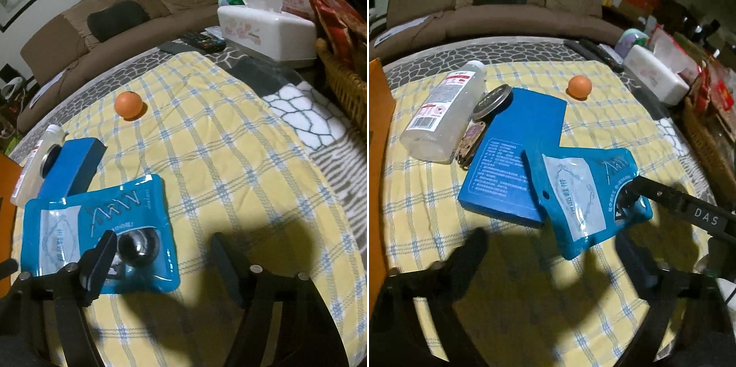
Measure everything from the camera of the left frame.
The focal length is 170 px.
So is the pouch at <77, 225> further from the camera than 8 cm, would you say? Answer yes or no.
yes
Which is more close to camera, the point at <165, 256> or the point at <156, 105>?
the point at <165, 256>
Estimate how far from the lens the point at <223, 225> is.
12.6 cm
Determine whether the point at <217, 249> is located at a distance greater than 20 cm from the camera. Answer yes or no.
no
